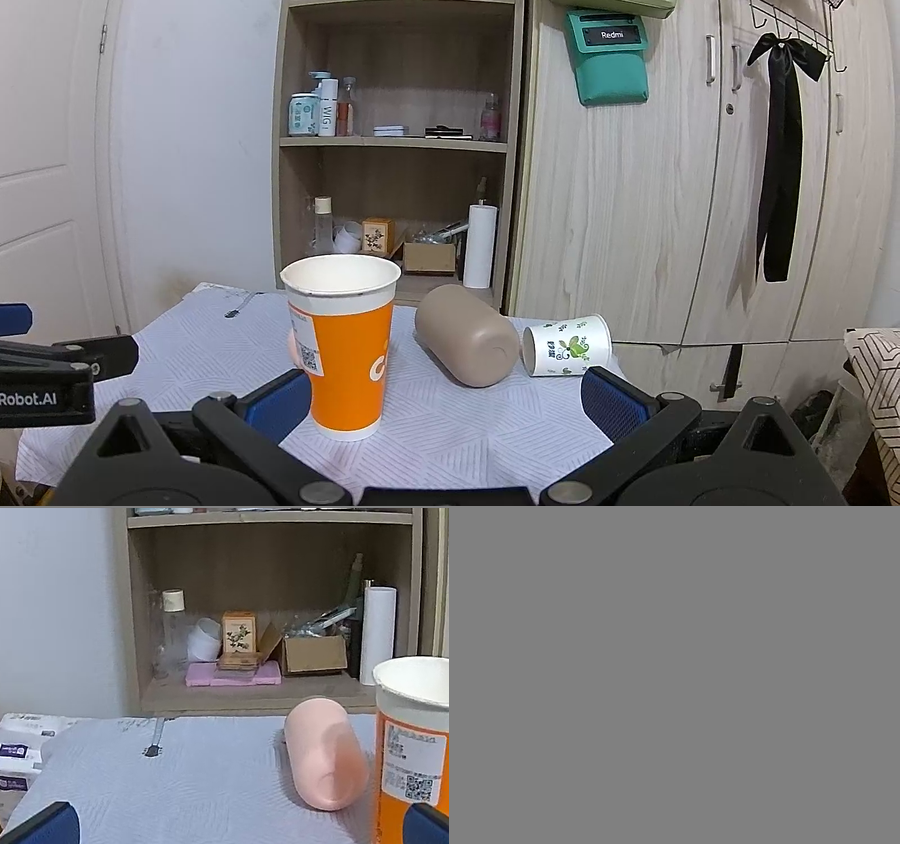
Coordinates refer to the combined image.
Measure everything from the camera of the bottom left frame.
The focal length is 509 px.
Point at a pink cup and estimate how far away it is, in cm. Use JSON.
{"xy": [324, 756], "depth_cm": 37.3}
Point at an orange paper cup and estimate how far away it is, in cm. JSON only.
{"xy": [433, 759], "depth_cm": 26.2}
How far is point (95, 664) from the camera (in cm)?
118.3
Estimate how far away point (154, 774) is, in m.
0.447
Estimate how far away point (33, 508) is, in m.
1.059
